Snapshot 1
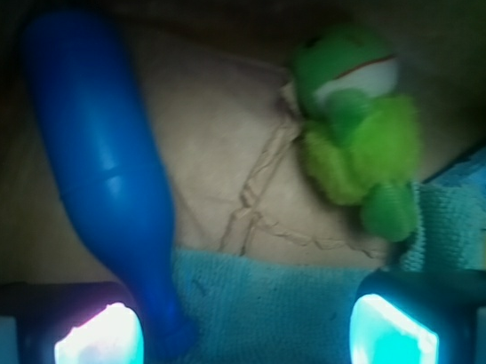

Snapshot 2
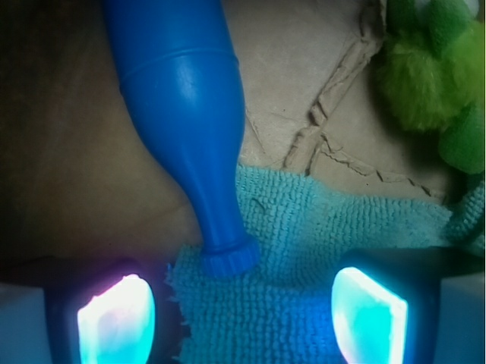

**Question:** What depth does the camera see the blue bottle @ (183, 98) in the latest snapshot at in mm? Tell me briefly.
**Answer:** I'd say 61 millimeters.

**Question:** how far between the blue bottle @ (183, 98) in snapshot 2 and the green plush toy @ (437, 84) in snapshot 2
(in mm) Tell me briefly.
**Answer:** Best guess: 72 millimeters.

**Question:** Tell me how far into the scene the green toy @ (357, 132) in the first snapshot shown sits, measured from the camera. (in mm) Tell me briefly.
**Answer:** The depth is 92 millimeters.

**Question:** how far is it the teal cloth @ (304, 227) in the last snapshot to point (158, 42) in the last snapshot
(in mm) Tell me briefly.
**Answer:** ~67 millimeters

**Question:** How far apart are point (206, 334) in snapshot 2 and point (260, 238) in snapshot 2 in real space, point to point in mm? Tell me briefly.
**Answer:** About 31 millimeters apart.

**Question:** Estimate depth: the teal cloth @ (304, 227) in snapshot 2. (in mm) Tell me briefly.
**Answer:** It's roughly 81 millimeters from the lens.

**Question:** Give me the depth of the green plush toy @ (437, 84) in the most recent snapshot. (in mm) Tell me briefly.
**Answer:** I'd say 67 millimeters.

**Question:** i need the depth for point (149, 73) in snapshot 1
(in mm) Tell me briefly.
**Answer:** Depth: 112 millimeters.

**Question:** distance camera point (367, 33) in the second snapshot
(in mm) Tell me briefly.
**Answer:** It's 81 millimeters away.

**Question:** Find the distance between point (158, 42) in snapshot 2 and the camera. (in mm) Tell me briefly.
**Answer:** Around 60 millimeters.

